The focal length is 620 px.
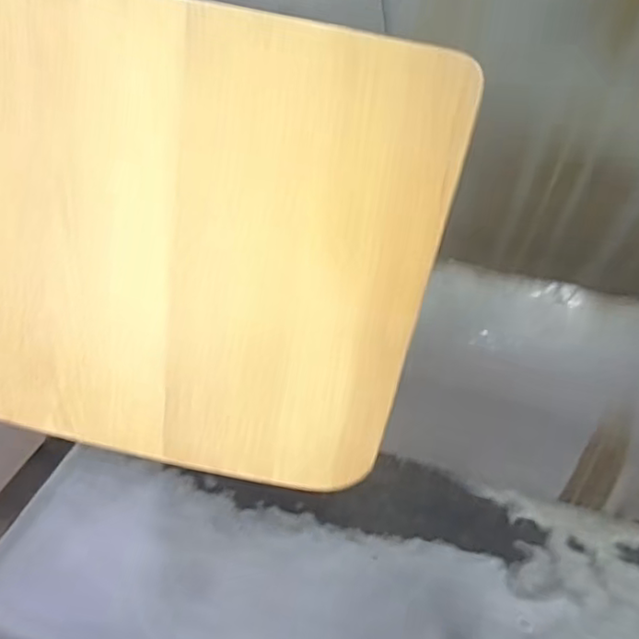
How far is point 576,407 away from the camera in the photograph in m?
1.94

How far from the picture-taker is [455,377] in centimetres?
204.5

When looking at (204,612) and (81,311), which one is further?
(204,612)

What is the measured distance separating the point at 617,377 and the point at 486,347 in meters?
0.37

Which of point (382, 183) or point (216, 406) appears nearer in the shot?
point (382, 183)

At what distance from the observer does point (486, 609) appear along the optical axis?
1.92m

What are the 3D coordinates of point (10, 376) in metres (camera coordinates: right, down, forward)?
(-0.285, 0.050, 0.564)

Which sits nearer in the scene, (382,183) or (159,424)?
(382,183)

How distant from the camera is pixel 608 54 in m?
1.13

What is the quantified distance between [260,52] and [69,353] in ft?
1.00

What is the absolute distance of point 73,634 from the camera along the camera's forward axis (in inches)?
69.92

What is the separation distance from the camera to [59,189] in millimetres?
490

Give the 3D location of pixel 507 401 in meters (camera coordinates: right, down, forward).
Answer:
(0.592, 0.255, 2.025)

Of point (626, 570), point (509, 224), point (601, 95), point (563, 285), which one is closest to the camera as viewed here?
point (601, 95)

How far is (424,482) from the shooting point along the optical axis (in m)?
2.16

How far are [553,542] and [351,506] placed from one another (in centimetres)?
68.3

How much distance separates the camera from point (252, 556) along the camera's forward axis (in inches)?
78.78

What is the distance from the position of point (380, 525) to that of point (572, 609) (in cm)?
60.2

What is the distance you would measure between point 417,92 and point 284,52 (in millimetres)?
97

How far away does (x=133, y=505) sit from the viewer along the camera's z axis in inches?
79.53

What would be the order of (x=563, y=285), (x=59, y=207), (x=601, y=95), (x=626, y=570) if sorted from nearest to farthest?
(x=59, y=207) → (x=601, y=95) → (x=563, y=285) → (x=626, y=570)

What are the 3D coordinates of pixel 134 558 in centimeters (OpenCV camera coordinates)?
(-57.4, 72.9, 193.2)

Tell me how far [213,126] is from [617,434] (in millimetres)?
1799
